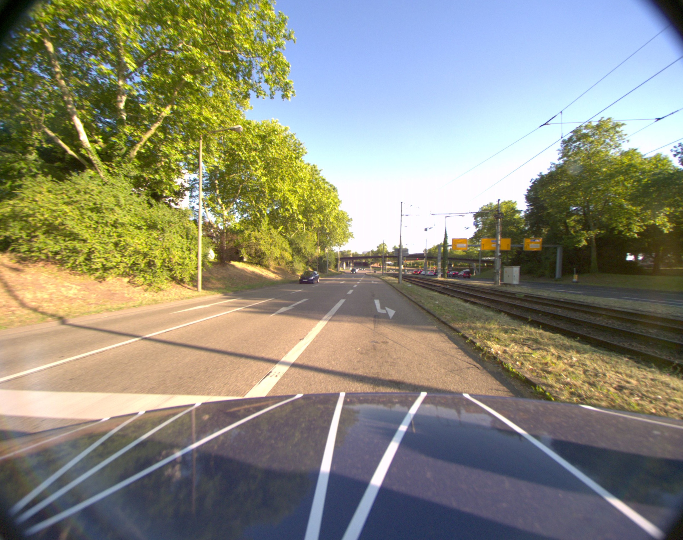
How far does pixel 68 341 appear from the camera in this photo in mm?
5850

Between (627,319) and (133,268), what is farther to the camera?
(133,268)

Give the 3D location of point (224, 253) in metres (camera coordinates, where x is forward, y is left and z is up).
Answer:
(23.72, 11.67, 1.87)

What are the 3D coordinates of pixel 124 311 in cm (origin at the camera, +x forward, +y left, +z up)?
(912, 831, -146)

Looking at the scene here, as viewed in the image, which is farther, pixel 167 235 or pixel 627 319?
pixel 167 235

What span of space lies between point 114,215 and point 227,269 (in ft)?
40.9

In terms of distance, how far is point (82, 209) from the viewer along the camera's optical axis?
1143 cm

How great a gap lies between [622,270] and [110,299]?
5828 cm

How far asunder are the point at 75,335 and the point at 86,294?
614cm

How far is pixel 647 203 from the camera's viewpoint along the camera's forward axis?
22742 mm

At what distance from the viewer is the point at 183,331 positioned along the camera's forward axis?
6781 millimetres

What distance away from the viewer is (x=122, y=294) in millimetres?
11808

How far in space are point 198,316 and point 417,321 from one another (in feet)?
25.7

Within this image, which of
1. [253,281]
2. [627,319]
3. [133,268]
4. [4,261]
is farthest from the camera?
[253,281]

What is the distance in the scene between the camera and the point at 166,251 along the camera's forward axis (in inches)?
512

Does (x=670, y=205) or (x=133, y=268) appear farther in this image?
(x=670, y=205)

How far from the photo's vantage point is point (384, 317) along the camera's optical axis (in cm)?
844

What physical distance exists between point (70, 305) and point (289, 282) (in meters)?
18.9

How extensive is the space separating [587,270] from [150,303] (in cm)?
5277

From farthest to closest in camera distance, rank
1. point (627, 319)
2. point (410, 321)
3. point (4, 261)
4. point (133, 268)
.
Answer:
point (133, 268) → point (4, 261) → point (627, 319) → point (410, 321)

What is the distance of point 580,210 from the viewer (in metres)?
40.2

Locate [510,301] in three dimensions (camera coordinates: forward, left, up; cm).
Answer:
(1338, -937, -161)

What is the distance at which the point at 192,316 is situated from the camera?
29.2 ft
